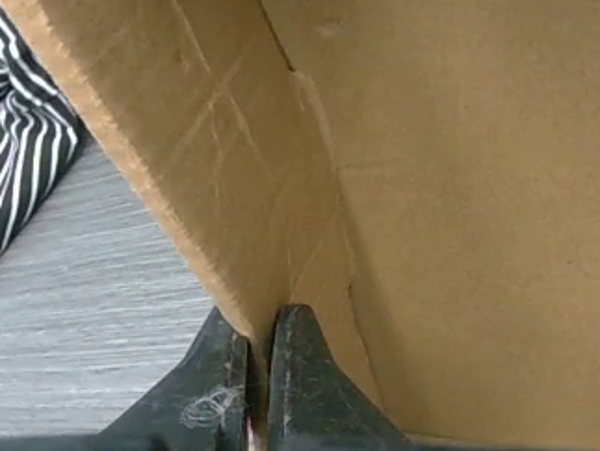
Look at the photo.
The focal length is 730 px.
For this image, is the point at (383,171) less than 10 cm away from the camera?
no
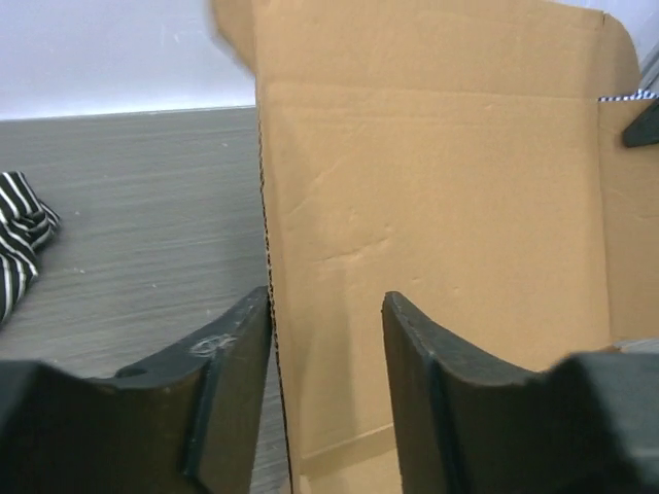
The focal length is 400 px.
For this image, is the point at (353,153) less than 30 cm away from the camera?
yes
